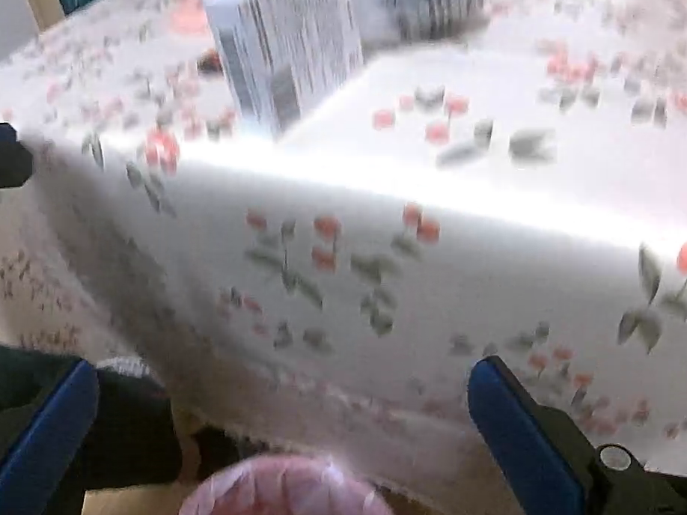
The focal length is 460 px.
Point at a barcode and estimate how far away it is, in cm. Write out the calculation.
Position in the image: (283, 86)
Endpoints: (279, 70), (290, 125)
Apparent size = √((290 - 279)² + (125 - 70)²) = 56 px
Physical size ≈ 2.7 cm
Depth = focal length · physical size / apparent size = 460 · 2.7 / 56 = 22.2 cm
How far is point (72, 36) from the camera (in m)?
0.459
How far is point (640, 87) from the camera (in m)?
0.200
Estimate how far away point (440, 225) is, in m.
0.181
